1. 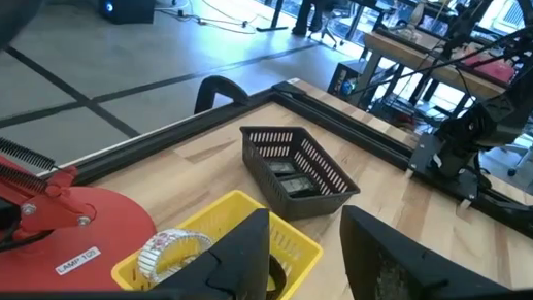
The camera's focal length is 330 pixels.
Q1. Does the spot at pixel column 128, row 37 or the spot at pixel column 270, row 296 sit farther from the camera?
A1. The spot at pixel column 128, row 37

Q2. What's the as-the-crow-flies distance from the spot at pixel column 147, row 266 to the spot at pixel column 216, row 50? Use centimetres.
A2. 341 centimeters

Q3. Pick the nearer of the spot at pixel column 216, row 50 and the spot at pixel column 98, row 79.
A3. The spot at pixel column 98, row 79

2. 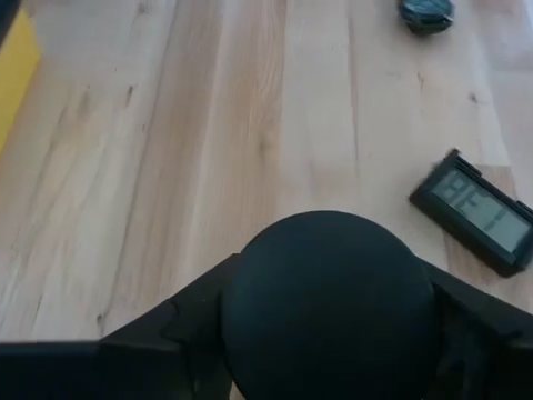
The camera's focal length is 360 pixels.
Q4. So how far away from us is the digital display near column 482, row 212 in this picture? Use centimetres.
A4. 17 centimeters

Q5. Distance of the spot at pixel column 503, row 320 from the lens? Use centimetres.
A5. 6 centimeters

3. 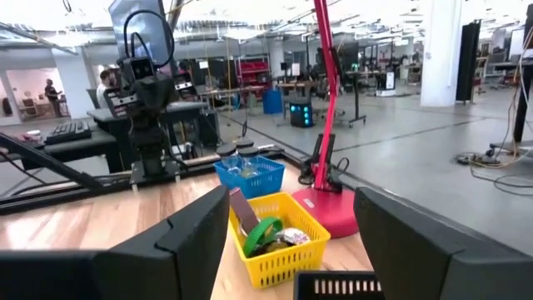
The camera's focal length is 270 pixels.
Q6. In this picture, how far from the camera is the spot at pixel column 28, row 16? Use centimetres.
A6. 395 centimeters

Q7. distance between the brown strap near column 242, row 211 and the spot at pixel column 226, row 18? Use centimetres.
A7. 500 centimeters

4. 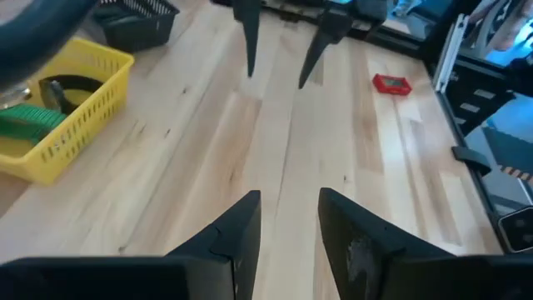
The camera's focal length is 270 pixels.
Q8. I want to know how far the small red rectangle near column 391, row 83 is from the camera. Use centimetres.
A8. 47 centimeters

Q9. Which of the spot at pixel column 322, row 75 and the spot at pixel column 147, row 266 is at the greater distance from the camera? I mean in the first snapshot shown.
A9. The spot at pixel column 322, row 75

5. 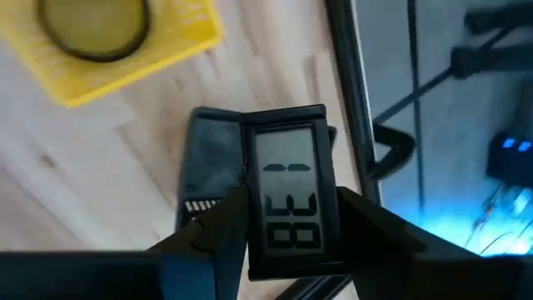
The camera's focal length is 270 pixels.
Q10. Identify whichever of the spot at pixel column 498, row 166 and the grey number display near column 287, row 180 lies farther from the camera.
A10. The spot at pixel column 498, row 166

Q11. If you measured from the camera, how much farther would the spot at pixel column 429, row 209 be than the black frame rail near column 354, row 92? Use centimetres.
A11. 216 centimeters

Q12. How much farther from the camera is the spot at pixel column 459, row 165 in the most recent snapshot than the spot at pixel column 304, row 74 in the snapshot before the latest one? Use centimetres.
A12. 231 centimeters

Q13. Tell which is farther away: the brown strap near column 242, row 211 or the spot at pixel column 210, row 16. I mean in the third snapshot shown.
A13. The spot at pixel column 210, row 16

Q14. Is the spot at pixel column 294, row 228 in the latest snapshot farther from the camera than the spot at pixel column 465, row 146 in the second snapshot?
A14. No

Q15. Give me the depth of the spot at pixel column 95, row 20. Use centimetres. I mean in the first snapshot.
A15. 325 centimeters

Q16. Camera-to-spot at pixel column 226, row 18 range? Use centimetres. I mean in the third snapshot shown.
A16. 475 centimeters

